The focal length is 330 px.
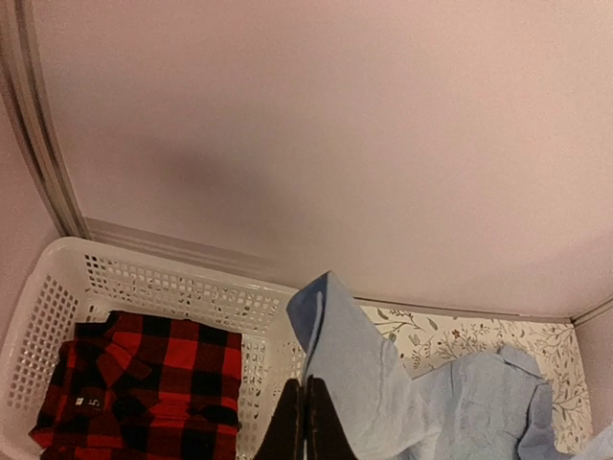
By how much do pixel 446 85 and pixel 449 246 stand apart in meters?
0.243

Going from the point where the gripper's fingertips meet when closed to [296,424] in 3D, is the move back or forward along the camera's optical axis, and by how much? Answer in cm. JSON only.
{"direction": "back", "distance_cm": 2.5}

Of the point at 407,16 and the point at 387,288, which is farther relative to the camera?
the point at 387,288

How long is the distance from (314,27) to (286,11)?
2.3 cm

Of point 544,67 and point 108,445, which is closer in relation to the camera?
point 544,67

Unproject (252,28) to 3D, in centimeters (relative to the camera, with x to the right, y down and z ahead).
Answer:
(-3.6, -13.7, 19.8)

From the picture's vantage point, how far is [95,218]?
0.372 meters

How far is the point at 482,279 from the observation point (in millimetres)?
484

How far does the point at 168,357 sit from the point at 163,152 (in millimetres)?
247

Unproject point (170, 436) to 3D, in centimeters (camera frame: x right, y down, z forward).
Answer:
(-14.5, 22.9, 28.4)

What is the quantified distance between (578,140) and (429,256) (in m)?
0.248

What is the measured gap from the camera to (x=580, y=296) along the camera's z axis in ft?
1.887

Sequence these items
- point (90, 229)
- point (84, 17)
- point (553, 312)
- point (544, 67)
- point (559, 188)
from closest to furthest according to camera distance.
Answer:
1. point (84, 17)
2. point (544, 67)
3. point (559, 188)
4. point (90, 229)
5. point (553, 312)

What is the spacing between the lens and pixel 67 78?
21.4 centimetres

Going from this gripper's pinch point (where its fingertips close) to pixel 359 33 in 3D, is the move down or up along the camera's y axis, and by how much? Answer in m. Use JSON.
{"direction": "up", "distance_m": 0.186}

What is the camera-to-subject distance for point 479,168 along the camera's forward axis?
0.966ft

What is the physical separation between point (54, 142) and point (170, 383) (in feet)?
0.989

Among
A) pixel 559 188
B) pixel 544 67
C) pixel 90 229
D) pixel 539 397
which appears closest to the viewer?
pixel 544 67

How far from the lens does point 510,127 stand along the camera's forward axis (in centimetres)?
25.1

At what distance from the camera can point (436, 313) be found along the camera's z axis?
55.6 cm

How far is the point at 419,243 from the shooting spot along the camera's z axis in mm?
403

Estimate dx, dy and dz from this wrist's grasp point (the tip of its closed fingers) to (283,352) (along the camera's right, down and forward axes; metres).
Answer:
(-0.025, 0.111, 0.305)

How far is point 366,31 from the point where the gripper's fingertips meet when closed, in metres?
0.218

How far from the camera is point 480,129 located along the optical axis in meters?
0.257

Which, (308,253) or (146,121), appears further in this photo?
(308,253)

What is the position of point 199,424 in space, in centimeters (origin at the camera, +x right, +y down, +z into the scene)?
(-11.6, 22.1, 30.6)

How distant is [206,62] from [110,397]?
360 millimetres
